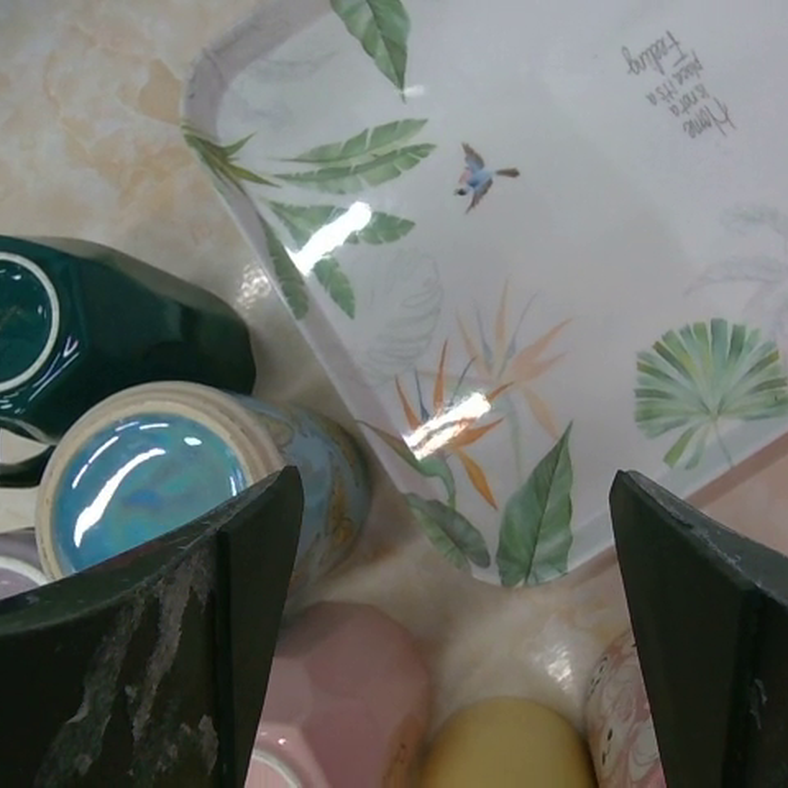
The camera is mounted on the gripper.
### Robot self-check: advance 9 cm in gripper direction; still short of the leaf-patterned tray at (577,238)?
yep

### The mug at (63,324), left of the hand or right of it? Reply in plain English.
In this image, the mug at (63,324) sits on the gripper's left.

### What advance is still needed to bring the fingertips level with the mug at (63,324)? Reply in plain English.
Projected onto the approach axis, the distance from the fingertips to the mug at (63,324) comes to 70 mm.

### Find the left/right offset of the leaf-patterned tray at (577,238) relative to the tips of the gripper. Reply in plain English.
The sideways correction needed to align the end effector with the leaf-patterned tray at (577,238) is 53 mm right.

